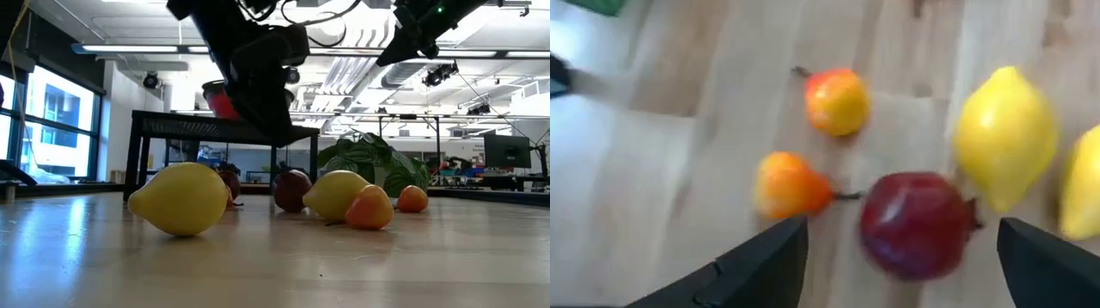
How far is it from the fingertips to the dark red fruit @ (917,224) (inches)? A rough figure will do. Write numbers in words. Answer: One inch.
